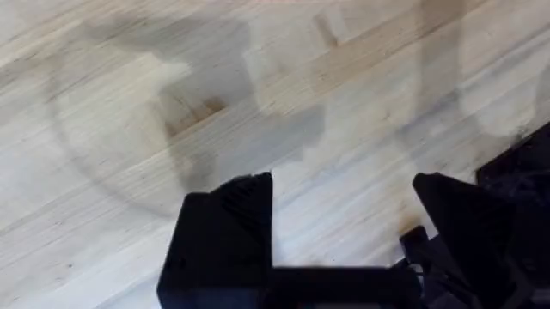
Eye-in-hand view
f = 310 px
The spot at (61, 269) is 0.00 meters above the table.
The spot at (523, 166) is 0.02 meters above the table.
